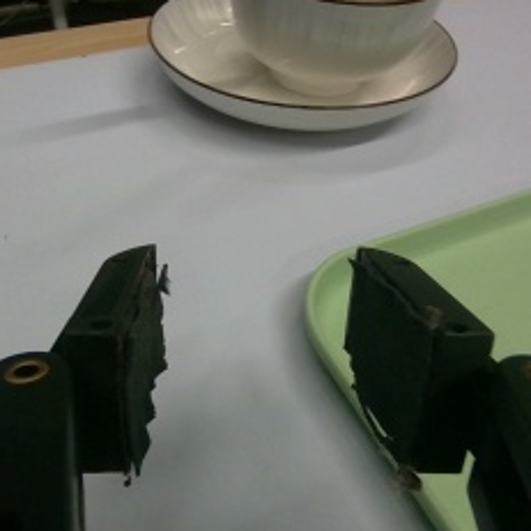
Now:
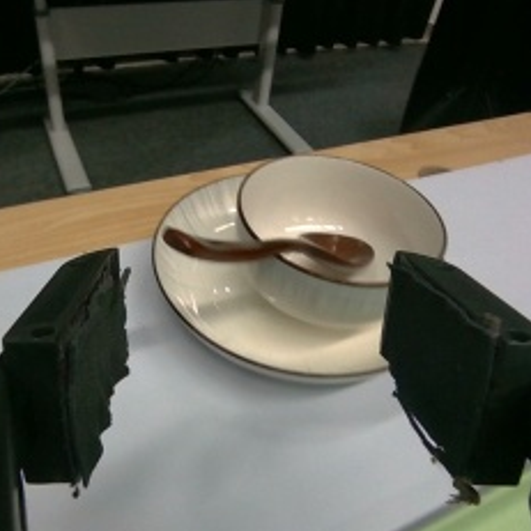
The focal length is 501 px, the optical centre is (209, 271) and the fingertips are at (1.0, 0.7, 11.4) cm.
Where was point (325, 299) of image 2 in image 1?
[319, 28]
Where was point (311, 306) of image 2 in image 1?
[304, 44]
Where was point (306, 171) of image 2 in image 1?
out of view
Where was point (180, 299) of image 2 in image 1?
[184, 65]
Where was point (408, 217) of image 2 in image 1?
out of view
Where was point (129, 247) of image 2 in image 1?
[128, 51]
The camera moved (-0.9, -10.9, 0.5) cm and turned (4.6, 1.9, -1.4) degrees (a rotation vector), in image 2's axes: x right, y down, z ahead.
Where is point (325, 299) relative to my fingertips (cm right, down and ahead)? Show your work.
In image 1: (319, 28)
Lens distortion: small
Corrected for the turn = (319, 28) rotated by (-4.6, -1.9, 1.4) degrees = (303, 80)
Parallax in y = 80 − 299 = -219 px
Pixels from centre = 80 − 271 = -191 px
Depth = (focal length × move down − pixels from centre × move ahead) / parallax = (501 × (-10.9) − (-191) × 0.5) / (-219) = (-5460.9 − (-95.5)) / (-219) = -5365.4 / (-219) = 24.5 cm
Right of the camera = (x − centre x) × depth / focal length = (325 − 209) × 24.5 / 501 = 5.7 cm
Down from the camera = (y − centre y) × depth / focal length = (299 − 271) × 24.5 / 501 = 1.4 cm
From the fingertips = (right, down, depth) − fingertips = (5.7, 1.4, 24.5) − (1.0, 0.7, 11.4) = (4.7, 0.7, 13.1) cm
Would the fingertips close on that exact spot? no
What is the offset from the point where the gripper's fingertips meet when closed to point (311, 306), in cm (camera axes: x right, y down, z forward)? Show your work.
In image 1: (304, 44)
Lens distortion: small
Corrected for the turn = (304, 44) rotated by (-4.6, -1.9, 1.4) degrees = (289, 94)
Parallax in y = 94 − 306 = -212 px
Pixels from centre = 94 − 271 = -177 px
Depth = (focal length × move down − pixels from centre × move ahead) / parallax = (501 × (-10.9) − (-177) × 0.5) / (-212) = (-5460.9 − (-88.5)) / (-212) = -5372.4 / (-212) = 25.3 cm
Right of the camera = (x − centre x) × depth / focal length = (311 − 209) × 25.3 / 501 = 5.2 cm
Down from the camera = (y − centre y) × depth / focal length = (306 − 271) × 25.3 / 501 = 1.8 cm
From the fingertips = (right, down, depth) − fingertips = (5.2, 1.8, 25.3) − (1.0, 0.7, 11.4) = (4.2, 1.1, 13.9) cm
Would the fingertips close on that exact spot? no
